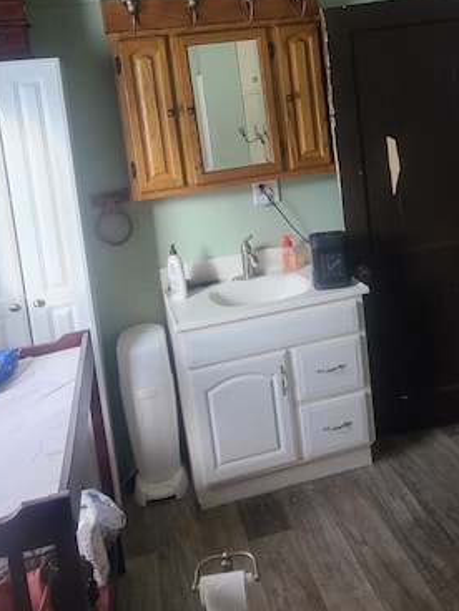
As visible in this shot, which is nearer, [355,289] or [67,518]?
[67,518]

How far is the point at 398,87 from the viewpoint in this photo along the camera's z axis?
210cm

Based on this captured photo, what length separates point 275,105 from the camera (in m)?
2.16

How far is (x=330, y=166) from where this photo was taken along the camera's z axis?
89.8 inches

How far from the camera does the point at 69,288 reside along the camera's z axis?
2.06 meters

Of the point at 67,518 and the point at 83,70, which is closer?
the point at 67,518

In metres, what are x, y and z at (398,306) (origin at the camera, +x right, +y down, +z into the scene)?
(0.73, -0.02, 2.39)

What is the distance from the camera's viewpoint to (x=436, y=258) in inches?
91.8

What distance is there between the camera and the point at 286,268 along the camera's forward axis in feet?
8.04

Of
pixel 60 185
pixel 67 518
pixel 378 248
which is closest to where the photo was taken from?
pixel 67 518

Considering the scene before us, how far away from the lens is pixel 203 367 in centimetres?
213

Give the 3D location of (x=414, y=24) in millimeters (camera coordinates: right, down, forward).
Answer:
(757, -1149, 2015)

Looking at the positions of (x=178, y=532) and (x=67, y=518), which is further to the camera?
(x=178, y=532)

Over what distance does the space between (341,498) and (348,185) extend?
1.22m

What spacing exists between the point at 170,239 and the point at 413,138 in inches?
44.2

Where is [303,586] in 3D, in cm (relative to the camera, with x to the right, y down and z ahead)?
(24, 84, 194)

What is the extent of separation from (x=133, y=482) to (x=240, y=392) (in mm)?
664

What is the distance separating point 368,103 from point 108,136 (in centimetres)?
109

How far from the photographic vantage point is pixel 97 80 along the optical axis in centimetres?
213

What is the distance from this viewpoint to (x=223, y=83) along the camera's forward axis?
2121 mm

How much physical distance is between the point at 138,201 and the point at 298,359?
2.97 feet

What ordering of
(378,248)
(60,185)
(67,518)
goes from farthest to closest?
(378,248), (60,185), (67,518)

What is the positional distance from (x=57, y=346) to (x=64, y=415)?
48 centimetres
